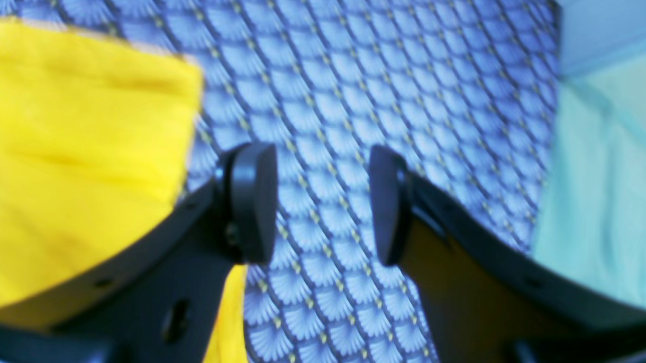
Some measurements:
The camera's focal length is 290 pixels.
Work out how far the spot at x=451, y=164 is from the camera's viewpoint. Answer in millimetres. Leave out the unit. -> 273
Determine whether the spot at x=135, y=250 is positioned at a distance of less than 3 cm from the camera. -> no
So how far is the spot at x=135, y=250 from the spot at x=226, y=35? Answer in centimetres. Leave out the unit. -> 19.3
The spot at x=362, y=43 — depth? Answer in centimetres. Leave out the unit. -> 25.3
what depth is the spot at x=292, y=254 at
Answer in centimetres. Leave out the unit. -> 21.7
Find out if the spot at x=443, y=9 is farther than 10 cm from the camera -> yes
